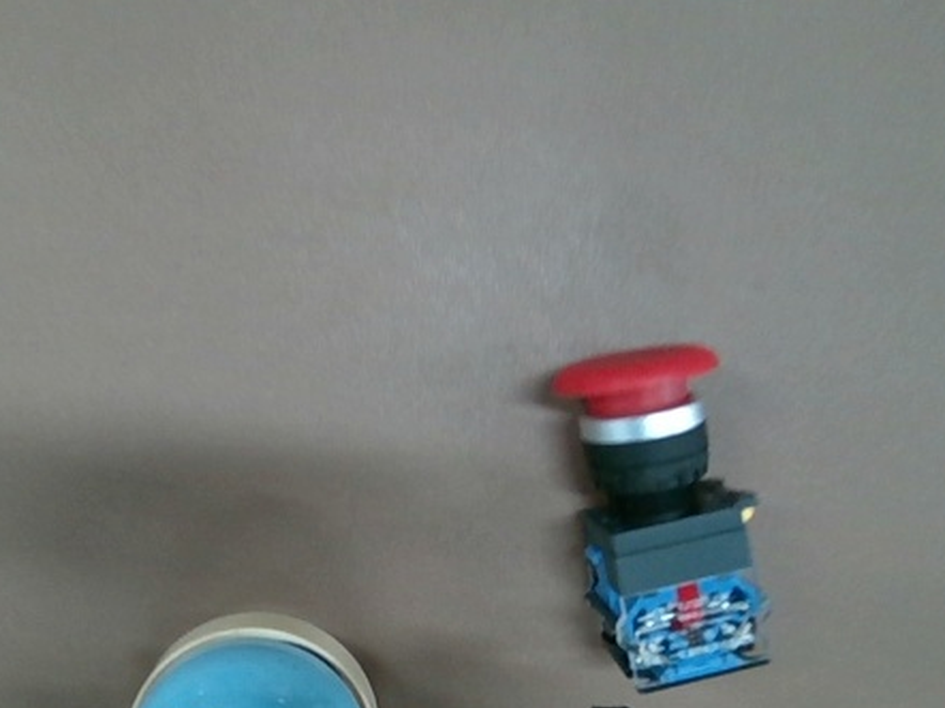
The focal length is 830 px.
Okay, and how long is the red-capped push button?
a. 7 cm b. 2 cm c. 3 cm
c

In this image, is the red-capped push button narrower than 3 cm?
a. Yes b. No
a

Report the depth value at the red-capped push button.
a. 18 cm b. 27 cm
a

